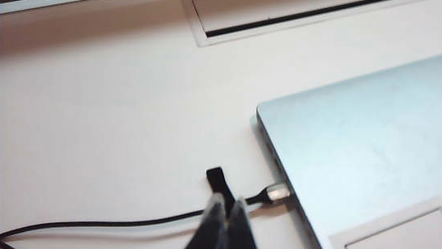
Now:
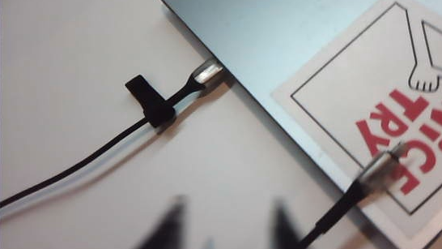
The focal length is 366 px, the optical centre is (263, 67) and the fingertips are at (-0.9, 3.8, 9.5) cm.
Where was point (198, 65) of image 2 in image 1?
[272, 182]
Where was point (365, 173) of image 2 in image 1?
out of view
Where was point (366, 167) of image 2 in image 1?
out of view
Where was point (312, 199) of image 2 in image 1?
out of view
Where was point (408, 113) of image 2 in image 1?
out of view
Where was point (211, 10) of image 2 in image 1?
[297, 145]
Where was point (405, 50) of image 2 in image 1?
out of view
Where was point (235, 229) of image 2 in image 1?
out of view
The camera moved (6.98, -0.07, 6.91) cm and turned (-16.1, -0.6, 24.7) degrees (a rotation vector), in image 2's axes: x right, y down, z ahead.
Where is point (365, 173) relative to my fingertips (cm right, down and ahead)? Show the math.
Same point in image 1: out of view, so can't triangulate
Estimated depth ~ 15.1 cm
Right of the camera = (x - centre x) * depth / focal length = (365 - 263) * 15.1 / 366 = 4.2 cm
Down from the camera = (y - centre y) * depth / focal length = (173 - 67) * 15.1 / 366 = 4.4 cm
Offset = (right, down, depth) - fingertips = (4.2, 4.4, 15.1) - (-0.9, 3.8, 9.5) = (5.1, 0.6, 5.6) cm
Between the fingers? no
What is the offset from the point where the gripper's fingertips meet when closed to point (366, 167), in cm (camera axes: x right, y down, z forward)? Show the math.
Same point in image 1: out of view, so can't triangulate
Estimated depth ~ 15.4 cm
Right of the camera = (x - centre x) * depth / focal length = (366 - 263) * 15.4 / 366 = 4.3 cm
Down from the camera = (y - centre y) * depth / focal length = (167 - 67) * 15.4 / 366 = 4.2 cm
Offset = (right, down, depth) - fingertips = (4.3, 4.2, 15.4) - (-0.9, 3.8, 9.5) = (5.2, 0.4, 5.9) cm
Between the fingers? no
